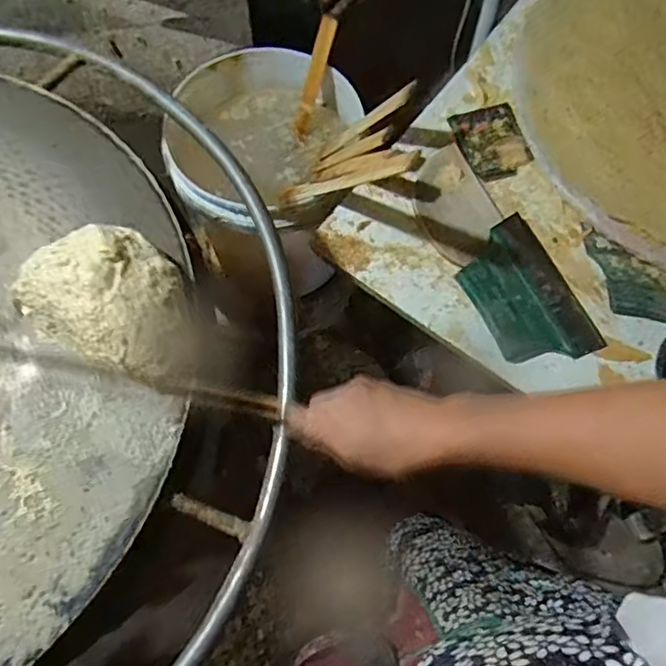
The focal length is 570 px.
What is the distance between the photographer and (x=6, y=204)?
54.6 centimetres

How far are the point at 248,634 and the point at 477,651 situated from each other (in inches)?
42.65

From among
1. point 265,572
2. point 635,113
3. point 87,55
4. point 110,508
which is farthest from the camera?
point 265,572

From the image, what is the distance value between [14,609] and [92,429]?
139 mm

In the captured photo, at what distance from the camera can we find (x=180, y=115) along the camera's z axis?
24.90 inches

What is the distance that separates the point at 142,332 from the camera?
45.6cm

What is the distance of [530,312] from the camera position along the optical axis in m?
0.687

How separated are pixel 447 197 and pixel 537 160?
0.485 ft

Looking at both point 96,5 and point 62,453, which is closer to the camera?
point 62,453

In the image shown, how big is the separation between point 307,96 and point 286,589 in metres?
0.974

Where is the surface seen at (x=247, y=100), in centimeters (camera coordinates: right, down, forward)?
(-13.4, -36.5, 89.4)

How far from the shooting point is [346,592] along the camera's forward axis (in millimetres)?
1241

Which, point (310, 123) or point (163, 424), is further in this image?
point (310, 123)

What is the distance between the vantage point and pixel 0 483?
45.2cm

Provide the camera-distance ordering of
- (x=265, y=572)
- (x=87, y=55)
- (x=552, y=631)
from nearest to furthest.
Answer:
(x=552, y=631) → (x=87, y=55) → (x=265, y=572)

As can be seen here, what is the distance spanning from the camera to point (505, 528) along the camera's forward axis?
127.5cm

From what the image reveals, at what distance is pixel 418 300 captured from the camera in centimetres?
70.2

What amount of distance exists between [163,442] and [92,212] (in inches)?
9.33

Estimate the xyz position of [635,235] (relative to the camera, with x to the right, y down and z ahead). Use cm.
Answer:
(38.6, -12.4, 72.9)

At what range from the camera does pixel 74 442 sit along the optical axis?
46.5 centimetres

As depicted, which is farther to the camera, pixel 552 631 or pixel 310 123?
pixel 310 123

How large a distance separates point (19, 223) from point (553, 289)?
59.7 centimetres

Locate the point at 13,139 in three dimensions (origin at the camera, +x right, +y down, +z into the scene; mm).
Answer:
(-321, -194, 573)
